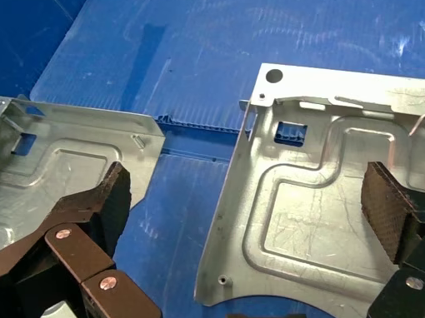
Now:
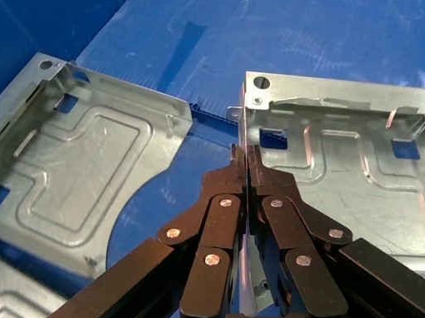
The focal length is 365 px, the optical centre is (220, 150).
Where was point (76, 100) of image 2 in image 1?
[34, 138]
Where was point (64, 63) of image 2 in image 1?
[9, 100]
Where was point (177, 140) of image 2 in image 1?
[151, 161]
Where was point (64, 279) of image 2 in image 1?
out of view
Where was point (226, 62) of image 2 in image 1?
[193, 61]
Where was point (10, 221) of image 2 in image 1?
out of view
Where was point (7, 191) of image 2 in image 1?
out of view
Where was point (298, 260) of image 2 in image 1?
on the gripper
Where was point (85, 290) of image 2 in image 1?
on the gripper
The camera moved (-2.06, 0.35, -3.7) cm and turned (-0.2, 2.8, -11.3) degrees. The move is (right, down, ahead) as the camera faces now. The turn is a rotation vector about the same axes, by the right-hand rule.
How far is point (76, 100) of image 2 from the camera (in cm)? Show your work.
Match in image 1: (34, 138)
Lens distortion: small
With the camera's turn undone = (34, 138) rotated by (0.2, -2.8, 11.3) degrees = (17, 97)
Shift in x = 17 - 76 = -59 px
Pixels from centre = 17 - 220 = -203 px
Depth = (focal length * move right - pixels from centre * move ahead) / shift = (365 * (-2.06) - (-203) * (-3.7)) / (-59) = (-751.9 - 751.1) / (-59) = -1503 / (-59) = 25.5 cm
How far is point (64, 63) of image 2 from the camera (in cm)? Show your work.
Match in image 1: (9, 100)
Lens distortion: small
With the camera's turn undone = (9, 100) rotated by (0.2, -2.8, 11.3) degrees = (-1, 54)
Shift in x = -1 - 64 = -65 px
Pixels from centre = -1 - 220 = -221 px
Depth = (focal length * move right - pixels from centre * move ahead) / shift = (365 * (-2.06) - (-221) * (-3.7)) / (-65) = (-751.9 - 817.7) / (-65) = -1569.6 / (-65) = 24.1 cm
